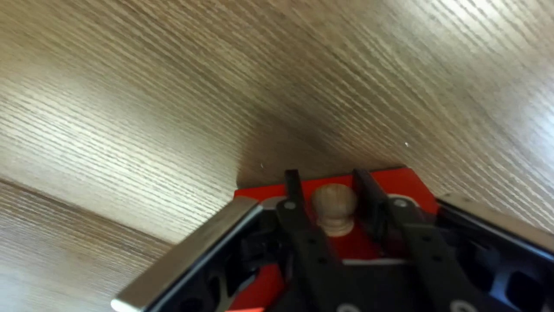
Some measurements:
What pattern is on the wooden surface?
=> wood grain lines
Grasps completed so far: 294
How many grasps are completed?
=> 294 grasps have been completed so far.
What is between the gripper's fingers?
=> a round wooden knob
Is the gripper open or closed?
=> partly open, around a knob
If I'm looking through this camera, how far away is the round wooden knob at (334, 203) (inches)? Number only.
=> 6.3
